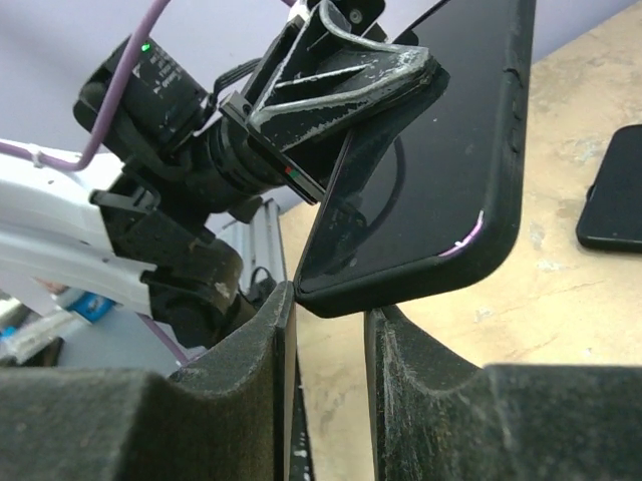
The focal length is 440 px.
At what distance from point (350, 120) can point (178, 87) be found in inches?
5.39

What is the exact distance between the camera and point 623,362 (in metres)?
0.280

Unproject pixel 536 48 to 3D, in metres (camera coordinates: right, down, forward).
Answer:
(0.307, -0.274, 0.609)

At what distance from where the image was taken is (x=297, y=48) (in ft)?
0.714

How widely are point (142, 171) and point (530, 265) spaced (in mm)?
318

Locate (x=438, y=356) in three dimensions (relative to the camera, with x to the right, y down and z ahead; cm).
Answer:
(2.3, 2.3, 8.4)

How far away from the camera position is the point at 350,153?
0.165 meters

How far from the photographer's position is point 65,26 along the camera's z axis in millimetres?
531

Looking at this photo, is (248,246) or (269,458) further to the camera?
(248,246)

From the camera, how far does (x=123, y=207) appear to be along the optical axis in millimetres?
305

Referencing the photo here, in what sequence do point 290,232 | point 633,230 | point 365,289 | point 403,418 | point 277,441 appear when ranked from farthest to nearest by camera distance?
point 290,232, point 633,230, point 365,289, point 277,441, point 403,418

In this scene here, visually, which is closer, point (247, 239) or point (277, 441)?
point (277, 441)

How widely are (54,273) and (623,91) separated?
0.600 metres

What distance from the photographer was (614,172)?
376 mm

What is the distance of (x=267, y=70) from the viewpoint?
0.727 ft

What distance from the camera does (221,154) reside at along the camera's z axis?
263 millimetres

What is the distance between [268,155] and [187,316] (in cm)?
21.2
